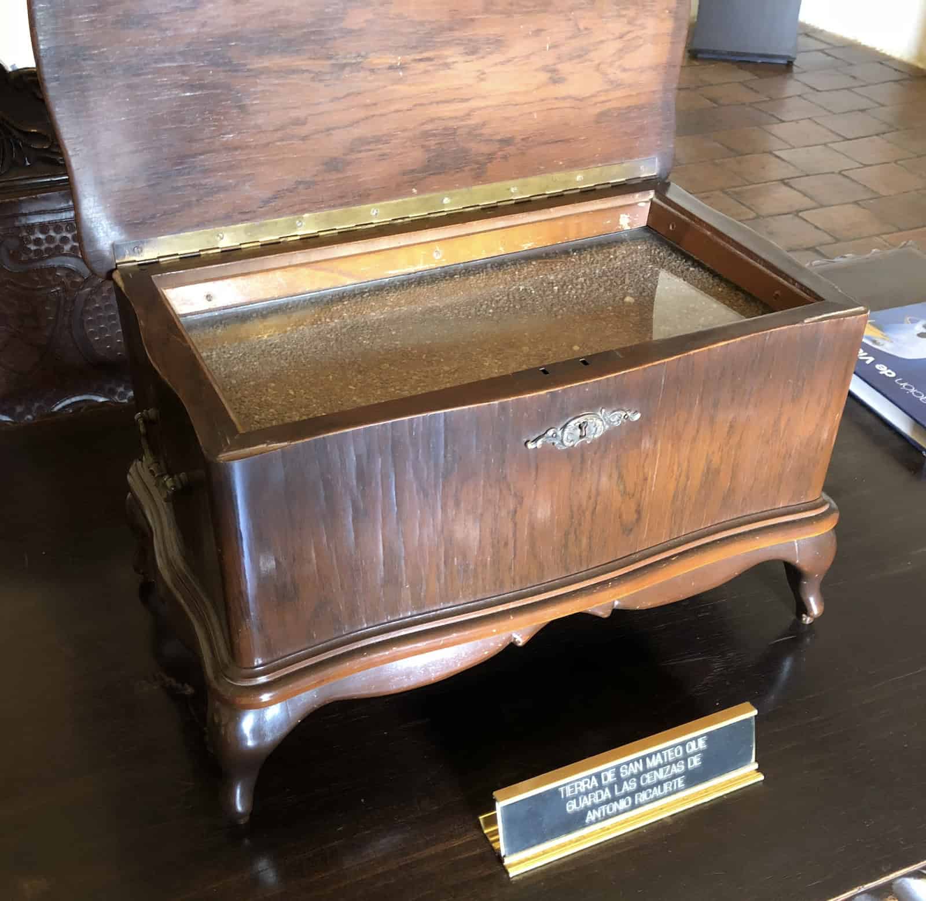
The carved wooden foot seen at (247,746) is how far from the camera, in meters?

Around 1.105 m.

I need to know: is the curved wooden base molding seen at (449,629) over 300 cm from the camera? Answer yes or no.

No.

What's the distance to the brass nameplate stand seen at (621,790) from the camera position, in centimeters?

It's 114.5 cm away.

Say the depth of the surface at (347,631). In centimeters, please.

Roughly 110.5 cm from the viewpoint.

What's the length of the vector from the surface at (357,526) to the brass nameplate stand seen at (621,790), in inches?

Somewhere around 10.2 in.

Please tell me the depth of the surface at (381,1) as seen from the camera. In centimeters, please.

It's 120.4 cm away.

